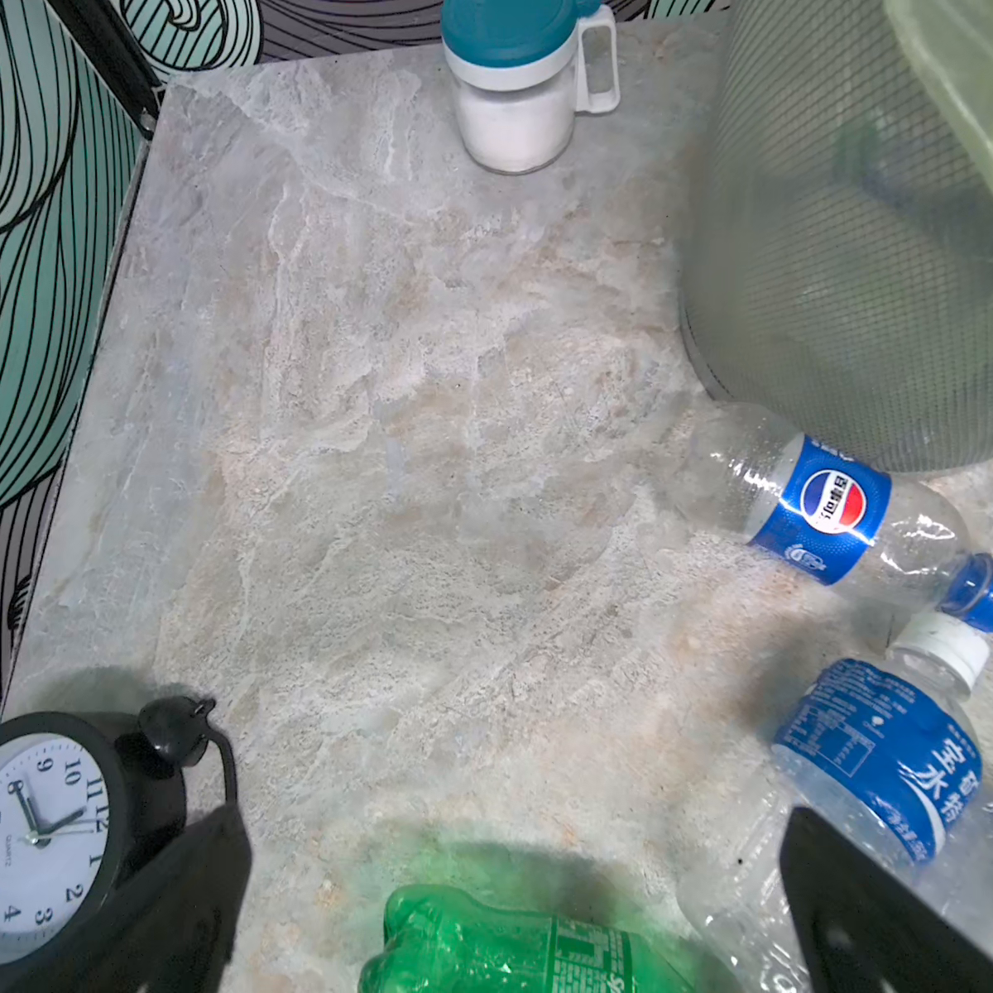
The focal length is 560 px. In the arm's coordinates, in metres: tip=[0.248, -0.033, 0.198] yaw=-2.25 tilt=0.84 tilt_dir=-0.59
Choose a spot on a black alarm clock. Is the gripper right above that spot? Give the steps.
Black alarm clock: pixel (58, 804)
Spot straight below the gripper: (546, 776)
Offset right in the image ≈ -0.228 m
Offset up in the image ≈ -0.008 m
Image right, in the arm's axes = (cos(yaw), sin(yaw)) = (cos(-2.25), sin(-2.25)) = (-0.628, -0.778)
Image up, in the arm's axes = (-sin(yaw), cos(yaw)) = (0.778, -0.628)
Move = offset right × image right + offset up × image up = -0.228 × (-0.628, -0.778) + (-0.008) × (0.778, -0.628) = (0.137, 0.182) m
New position = tip + move = (0.248, -0.033) + (0.137, 0.182) = (0.385, 0.149) m
Length of the move = √(0.137² + 0.182²) = 0.228 m
Lined up (within 0.02 m)? 0.228 ≥ 0.02, so no
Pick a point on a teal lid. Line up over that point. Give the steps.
Teal lid: pixel (494, 32)
Spot straight below the gripper: (546, 776)
Offset right in the image ≈ -0.015 m
Offset up in the image ≈ 0.385 m
Image right, in the arm's axes = (cos(yaw), sin(yaw)) = (cos(-2.25), sin(-2.25)) = (-0.628, -0.778)
Image up, in the arm's axes = (-sin(yaw), cos(yaw)) = (0.778, -0.628)
Move = offset right × image right + offset up × image up = -0.015 × (-0.628, -0.778) + 0.385 × (0.778, -0.628) = (0.309, -0.230) m
New position = tip + move = (0.248, -0.033) + (0.309, -0.230) = (0.557, -0.263) m
Length of the move = √(0.309² + (-0.230)²) = 0.385 m
Already lined up (within 0.02 m)? 0.385 ≥ 0.02, so no
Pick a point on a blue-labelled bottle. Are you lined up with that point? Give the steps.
Blue-labelled bottle: pixel (869, 532)
Spot straight below the gripper: (546, 776)
Offset right in the image ≈ 0.146 m
Offset up in the image ≈ 0.092 m
Image right, in the arm's axes = (cos(yaw), sin(yaw)) = (cos(-2.25), sin(-2.25)) = (-0.628, -0.778)
Image up, in the arm's axes = (-sin(yaw), cos(yaw)) = (0.778, -0.628)
Move = offset right × image right + offset up × image up = 0.146 × (-0.628, -0.778) + 0.092 × (0.778, -0.628) = (-0.020, -0.171) m
New position = tip + move = (0.248, -0.033) + (-0.020, -0.171) = (0.228, -0.204) m
Length of the move = √((-0.020)² + (-0.171)²) = 0.172 m
Lined up (within 0.02 m)? 0.172 ≥ 0.02, so no
